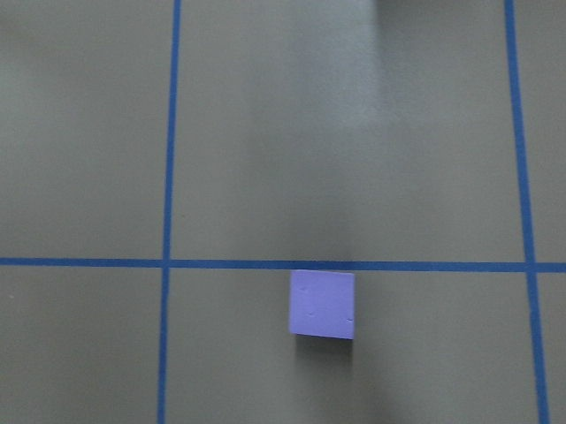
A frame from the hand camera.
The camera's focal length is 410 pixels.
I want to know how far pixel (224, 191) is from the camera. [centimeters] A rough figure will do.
51cm.

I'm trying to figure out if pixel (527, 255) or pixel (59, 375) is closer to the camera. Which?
Pixel (527, 255).

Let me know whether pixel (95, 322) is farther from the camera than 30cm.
Yes.

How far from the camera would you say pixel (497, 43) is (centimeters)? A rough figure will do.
47cm.

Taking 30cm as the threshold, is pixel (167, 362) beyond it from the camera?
Yes.

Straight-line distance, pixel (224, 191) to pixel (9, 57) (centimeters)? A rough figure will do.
40cm.

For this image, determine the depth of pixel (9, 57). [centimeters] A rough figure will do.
60cm.

